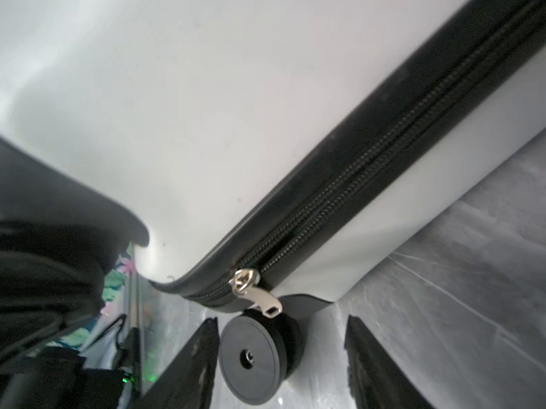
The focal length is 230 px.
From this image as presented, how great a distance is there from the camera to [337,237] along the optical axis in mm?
114

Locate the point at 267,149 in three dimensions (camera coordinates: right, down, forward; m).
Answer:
(-0.001, -0.017, 0.077)

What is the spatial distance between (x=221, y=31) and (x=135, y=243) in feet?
0.271

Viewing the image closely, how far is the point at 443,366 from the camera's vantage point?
134 mm

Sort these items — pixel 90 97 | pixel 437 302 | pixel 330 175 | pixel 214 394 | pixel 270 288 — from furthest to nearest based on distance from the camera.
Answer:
pixel 214 394 → pixel 437 302 → pixel 270 288 → pixel 330 175 → pixel 90 97

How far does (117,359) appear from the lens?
1.351ft

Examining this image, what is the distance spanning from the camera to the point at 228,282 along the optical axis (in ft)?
0.351

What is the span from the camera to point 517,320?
120 millimetres

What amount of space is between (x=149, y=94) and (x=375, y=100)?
0.222ft

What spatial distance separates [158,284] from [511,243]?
0.198 m

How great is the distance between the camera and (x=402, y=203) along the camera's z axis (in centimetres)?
11.6

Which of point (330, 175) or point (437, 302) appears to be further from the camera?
point (437, 302)

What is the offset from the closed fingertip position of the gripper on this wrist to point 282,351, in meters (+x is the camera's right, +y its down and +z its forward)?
(0.005, 0.051, 0.071)

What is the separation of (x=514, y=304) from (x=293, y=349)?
0.467 feet

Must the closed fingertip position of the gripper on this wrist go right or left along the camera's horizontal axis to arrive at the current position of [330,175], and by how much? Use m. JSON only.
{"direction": "right", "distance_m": 0.019}

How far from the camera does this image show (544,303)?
116mm

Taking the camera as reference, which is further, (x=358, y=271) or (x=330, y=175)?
(x=358, y=271)

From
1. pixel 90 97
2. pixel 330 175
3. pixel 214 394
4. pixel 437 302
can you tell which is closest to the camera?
pixel 90 97

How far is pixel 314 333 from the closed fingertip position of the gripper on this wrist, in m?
0.120

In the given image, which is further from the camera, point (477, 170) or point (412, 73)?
point (477, 170)

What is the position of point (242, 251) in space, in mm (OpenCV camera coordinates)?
(-13, 19, 98)

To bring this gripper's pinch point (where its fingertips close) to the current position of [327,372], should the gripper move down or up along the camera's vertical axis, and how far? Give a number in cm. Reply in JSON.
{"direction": "down", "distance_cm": 7.2}

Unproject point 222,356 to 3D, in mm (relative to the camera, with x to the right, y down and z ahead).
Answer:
(-39, 112, 186)

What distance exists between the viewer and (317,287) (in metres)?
0.142

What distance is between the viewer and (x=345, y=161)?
0.082m

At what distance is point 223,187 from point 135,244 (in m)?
0.050

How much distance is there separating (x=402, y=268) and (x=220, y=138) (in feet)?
0.534
